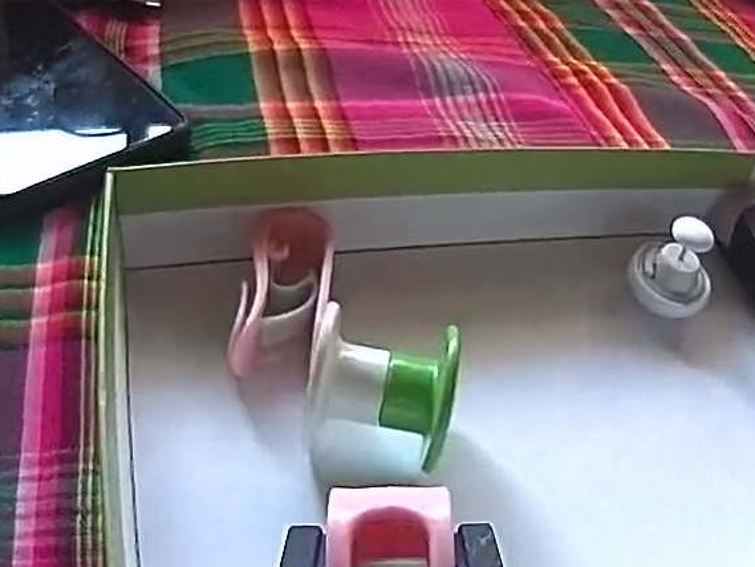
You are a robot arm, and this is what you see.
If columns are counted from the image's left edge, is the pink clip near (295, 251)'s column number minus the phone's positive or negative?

positive

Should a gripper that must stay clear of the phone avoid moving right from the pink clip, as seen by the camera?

no

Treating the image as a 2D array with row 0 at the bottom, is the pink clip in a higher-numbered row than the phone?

no

